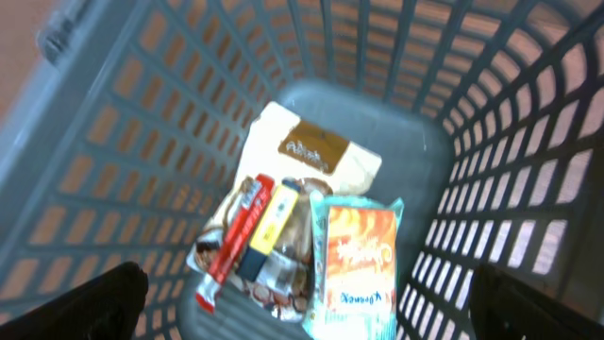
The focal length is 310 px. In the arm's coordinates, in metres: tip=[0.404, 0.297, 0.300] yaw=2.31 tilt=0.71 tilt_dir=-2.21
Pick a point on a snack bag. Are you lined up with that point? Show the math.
Snack bag: pixel (351, 313)
Going straight down, the gripper lands at: (331, 259)
Gap right in the picture ≈ 0.014 m
Gap up in the picture ≈ -0.040 m
Picture right, in the arm's axes = (cos(yaw), sin(yaw)) = (cos(2.31), sin(2.31)) = (-0.674, 0.739)
Picture up, in the arm's axes = (-sin(yaw), cos(yaw)) = (-0.739, -0.674)
Move = gap right * picture right + gap up * picture up = 0.014 * (-0.674, 0.739) + (-0.040) * (-0.739, -0.674) = (0.020, 0.037) m
Target = tip + move = (0.404, 0.297) + (0.020, 0.037) = (0.424, 0.334) m
Distance to move = sqrt(0.020^2 + 0.037^2) = 0.042 m
Lined up (within 0.02 m)? 0.042 >= 0.02, so no
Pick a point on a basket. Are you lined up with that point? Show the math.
Basket: pixel (456, 83)
Going straight down, the gripper lands at: (331, 259)
Gap right in the picture ≈ 0.115 m
Gap up in the picture ≈ 0.154 m
Picture right, in the arm's axes = (cos(yaw), sin(yaw)) = (cos(2.31), sin(2.31)) = (-0.674, 0.739)
Picture up, in the arm's axes = (-sin(yaw), cos(yaw)) = (-0.739, -0.674)
Move = gap right * picture right + gap up * picture up = 0.115 * (-0.674, 0.739) + 0.154 * (-0.739, -0.674) = (-0.191, -0.019) m
Target = tip + move = (0.404, 0.297) + (-0.191, -0.019) = (0.213, 0.278) m
Distance to move = sqrt((-0.191)^2 + (-0.019)^2) = 0.192 m
Lined up (within 0.02 m)? 0.192 >= 0.02, so no
